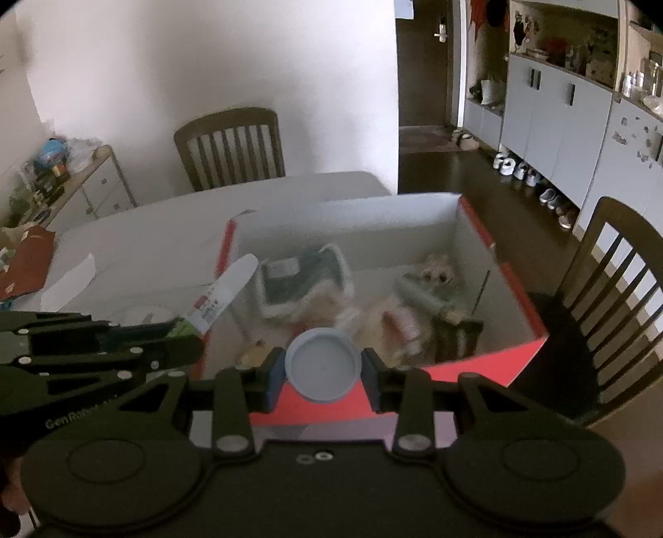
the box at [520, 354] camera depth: 21 cm.
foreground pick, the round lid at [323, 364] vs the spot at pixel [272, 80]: The round lid at [323, 364].
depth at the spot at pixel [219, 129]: 110 cm.
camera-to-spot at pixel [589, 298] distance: 106 cm.
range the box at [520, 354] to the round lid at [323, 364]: 17 cm.
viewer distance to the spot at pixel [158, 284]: 45 cm.
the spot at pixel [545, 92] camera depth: 136 cm.
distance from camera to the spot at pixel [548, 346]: 62 cm.
